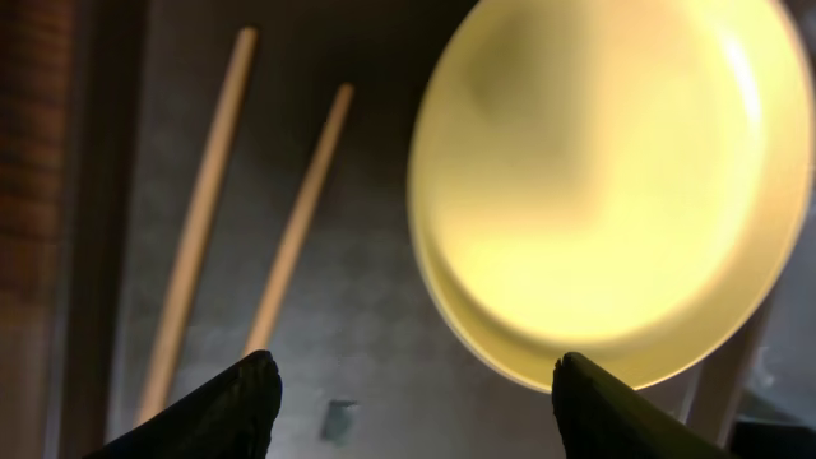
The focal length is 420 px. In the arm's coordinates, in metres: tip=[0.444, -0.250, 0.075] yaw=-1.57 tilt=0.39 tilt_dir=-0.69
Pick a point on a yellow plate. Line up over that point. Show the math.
Yellow plate: at (610, 172)
Going straight down, the gripper lands at: (361, 286)
Gap right in the picture ~ 0.109 m
Gap up in the picture ~ 0.046 m
Picture right, in the arm's axes = (cos(yaw), sin(yaw)) = (cos(-1.57), sin(-1.57)) = (0.001, -1.000)
Picture up, in the arm's axes = (-sin(yaw), cos(yaw)) = (1.000, 0.001)
Move = gap right * picture right + gap up * picture up = 0.109 * (0.001, -1.000) + 0.046 * (1.000, 0.001) = (0.046, -0.109) m
Goal = tip + move = (0.444, -0.250) + (0.046, -0.109) = (0.490, -0.359) m
Length of the move = sqrt(0.046**2 + (-0.109)**2) = 0.118 m
Lined up to begin with (within 0.02 m)? 0.118 >= 0.02, so no
